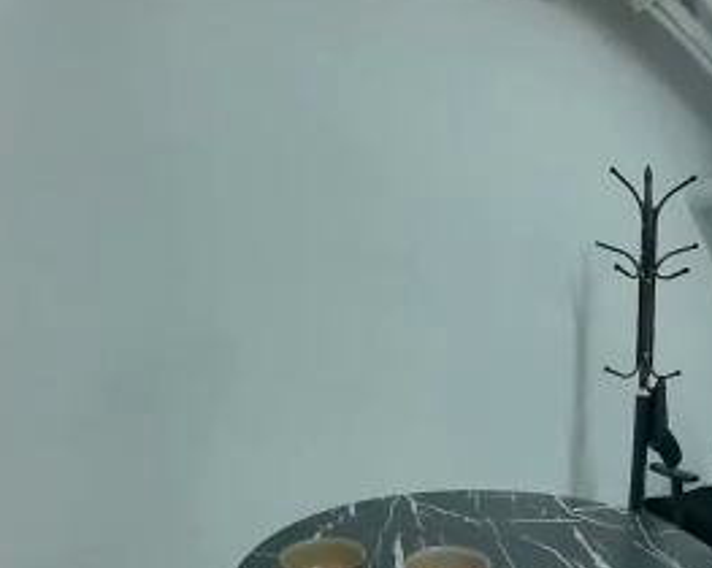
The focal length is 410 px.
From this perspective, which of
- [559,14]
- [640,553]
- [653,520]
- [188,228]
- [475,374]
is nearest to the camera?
[640,553]

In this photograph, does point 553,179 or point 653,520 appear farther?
point 553,179

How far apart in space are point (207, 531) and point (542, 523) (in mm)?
840

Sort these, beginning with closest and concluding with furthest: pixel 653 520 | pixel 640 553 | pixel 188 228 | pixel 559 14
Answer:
1. pixel 640 553
2. pixel 653 520
3. pixel 188 228
4. pixel 559 14

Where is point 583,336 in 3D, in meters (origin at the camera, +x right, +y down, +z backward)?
(0.836, 0.179, -1.359)

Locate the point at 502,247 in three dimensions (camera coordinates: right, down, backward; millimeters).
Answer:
(478, -137, -1340)

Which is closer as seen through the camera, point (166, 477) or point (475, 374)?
point (166, 477)

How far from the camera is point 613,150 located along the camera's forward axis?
1.564m

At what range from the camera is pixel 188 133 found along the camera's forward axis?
115.3cm

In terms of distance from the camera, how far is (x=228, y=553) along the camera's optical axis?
980mm

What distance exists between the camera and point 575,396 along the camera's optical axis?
130.4 cm

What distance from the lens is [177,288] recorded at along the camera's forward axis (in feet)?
3.560

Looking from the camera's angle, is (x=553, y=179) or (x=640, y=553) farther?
(x=553, y=179)

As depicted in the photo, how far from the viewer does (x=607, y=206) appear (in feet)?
4.914

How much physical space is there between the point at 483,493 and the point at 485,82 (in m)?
1.399

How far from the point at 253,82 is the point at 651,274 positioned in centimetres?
132.6

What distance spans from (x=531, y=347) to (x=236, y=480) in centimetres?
99.7

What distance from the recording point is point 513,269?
1.334 metres

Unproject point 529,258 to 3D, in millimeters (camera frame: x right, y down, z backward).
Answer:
(590, -108, -1360)

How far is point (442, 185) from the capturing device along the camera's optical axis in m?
1.322

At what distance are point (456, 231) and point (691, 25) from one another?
1.674 m

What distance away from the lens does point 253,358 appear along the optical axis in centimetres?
110.0

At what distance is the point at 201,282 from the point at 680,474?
1768 mm
